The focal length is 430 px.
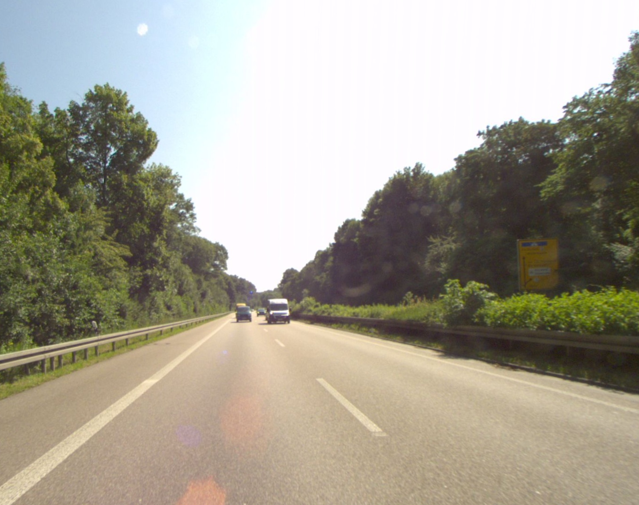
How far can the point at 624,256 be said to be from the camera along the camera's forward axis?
31.9 meters

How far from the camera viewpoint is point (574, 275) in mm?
35995

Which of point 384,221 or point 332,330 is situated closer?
point 332,330

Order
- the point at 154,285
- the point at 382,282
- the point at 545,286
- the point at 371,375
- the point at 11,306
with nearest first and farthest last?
the point at 371,375 < the point at 11,306 < the point at 154,285 < the point at 545,286 < the point at 382,282

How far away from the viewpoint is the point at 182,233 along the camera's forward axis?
7502cm

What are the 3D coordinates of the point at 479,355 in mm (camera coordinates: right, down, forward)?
(4287, 2936, 12551)

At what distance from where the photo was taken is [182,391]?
817cm

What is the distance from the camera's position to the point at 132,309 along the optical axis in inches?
1088

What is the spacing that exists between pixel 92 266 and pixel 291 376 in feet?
45.4

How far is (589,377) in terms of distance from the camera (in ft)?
29.3

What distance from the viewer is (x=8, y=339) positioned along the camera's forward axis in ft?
36.6

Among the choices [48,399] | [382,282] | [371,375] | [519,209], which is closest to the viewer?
[48,399]

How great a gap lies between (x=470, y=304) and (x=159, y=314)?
2877 cm

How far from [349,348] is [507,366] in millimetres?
6534

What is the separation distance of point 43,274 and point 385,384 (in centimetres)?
1225

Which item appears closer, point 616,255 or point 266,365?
point 266,365

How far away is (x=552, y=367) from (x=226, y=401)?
7266mm

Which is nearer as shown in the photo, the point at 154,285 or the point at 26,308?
the point at 26,308

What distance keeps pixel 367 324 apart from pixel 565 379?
16.7m

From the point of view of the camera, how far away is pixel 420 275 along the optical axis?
197ft

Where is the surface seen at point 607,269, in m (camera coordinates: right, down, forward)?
(19.07, 1.47, 33.31)

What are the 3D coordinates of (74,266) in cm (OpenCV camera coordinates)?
(-1050, 51, 1671)

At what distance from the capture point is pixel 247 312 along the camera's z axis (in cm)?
4942
